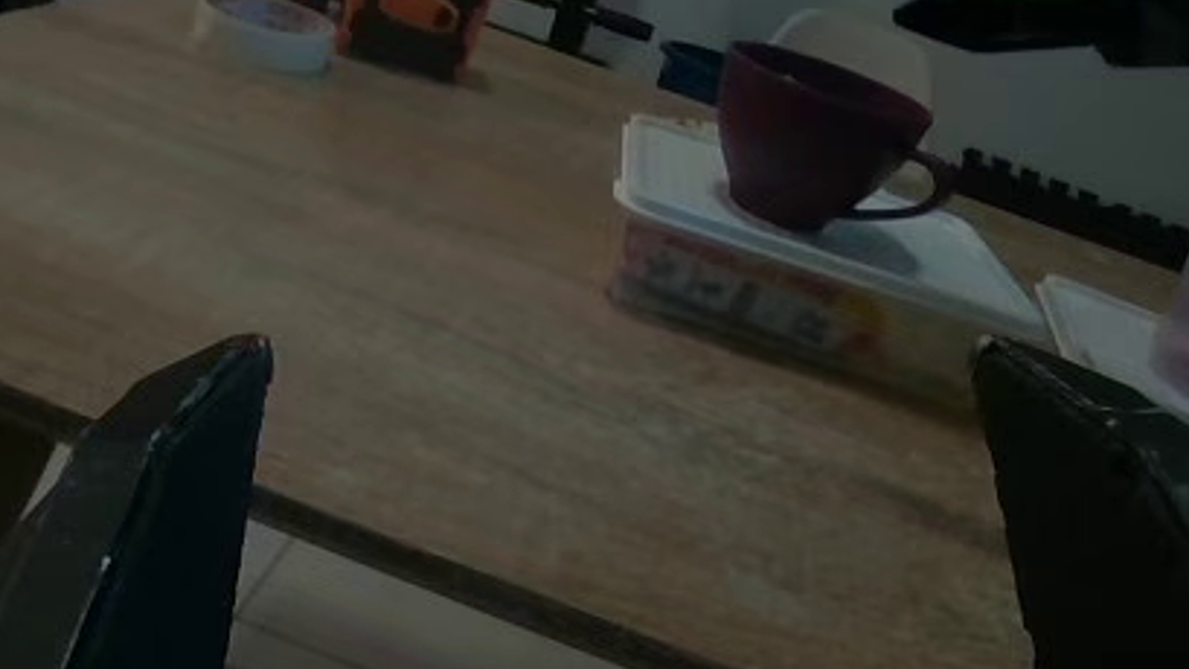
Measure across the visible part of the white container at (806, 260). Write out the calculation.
Actual size ~ 19.0 cm
Opposite edges: (618, 200), (1047, 337)
Size in the image = sqrt((1047 - 618)**2 + (337 - 200)**2) = 450 px
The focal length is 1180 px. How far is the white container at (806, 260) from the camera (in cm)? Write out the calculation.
Depth = focal length * actual size / size in the image = 1180 * 19.0 / 450 = 49.8 cm
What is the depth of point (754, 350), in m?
0.51
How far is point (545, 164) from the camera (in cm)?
64.3
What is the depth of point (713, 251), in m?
0.49
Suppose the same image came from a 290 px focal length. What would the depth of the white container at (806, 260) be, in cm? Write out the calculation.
Depth = focal length * actual size / size in the image = 290 * 19.0 / 450 = 12.2 cm
